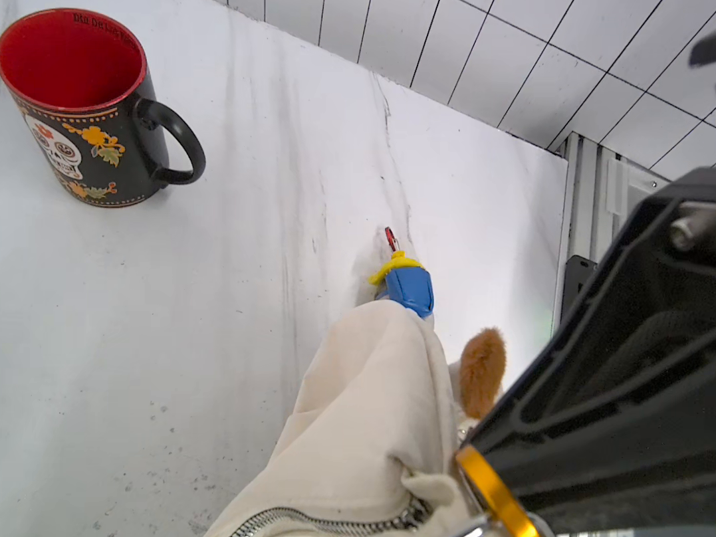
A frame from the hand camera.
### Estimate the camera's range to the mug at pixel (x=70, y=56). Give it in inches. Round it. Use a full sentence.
The camera is separated from the mug at pixel (x=70, y=56) by 15 in.

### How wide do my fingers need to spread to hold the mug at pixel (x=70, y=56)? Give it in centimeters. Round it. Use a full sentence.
The physical width of the mug at pixel (x=70, y=56) comes out to 10 cm.

